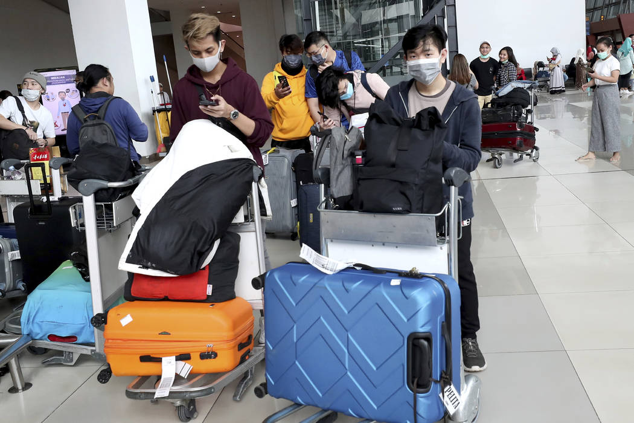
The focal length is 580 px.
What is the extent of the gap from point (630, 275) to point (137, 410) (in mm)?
2836

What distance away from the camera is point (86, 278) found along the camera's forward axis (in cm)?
278

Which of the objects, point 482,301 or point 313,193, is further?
point 313,193

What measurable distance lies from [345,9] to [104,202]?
8.19 meters

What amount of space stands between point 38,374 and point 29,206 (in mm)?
848

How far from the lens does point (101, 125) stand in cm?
325

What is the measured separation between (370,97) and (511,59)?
7616 millimetres

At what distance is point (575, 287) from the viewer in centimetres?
334

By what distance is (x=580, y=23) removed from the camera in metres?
22.9

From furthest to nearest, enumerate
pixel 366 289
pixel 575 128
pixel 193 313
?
pixel 575 128 > pixel 193 313 > pixel 366 289

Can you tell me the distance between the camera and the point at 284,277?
1942mm

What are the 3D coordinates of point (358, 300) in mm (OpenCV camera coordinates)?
(129, 275, 1797)

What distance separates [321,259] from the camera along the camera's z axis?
6.31 ft

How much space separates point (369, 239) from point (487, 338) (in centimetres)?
111

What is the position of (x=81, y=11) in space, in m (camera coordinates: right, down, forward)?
(-3.86, -3.29, 9.49)

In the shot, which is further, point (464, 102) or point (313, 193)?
point (313, 193)

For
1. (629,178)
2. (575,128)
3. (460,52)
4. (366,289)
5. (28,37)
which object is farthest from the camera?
(460,52)

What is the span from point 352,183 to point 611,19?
28.6m

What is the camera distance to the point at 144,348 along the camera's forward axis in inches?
86.9

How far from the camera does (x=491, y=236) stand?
14.8 ft

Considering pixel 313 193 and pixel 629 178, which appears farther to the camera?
pixel 629 178

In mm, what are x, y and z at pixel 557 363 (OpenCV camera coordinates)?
(1041, 659, 2506)

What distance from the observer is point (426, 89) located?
91.7 inches
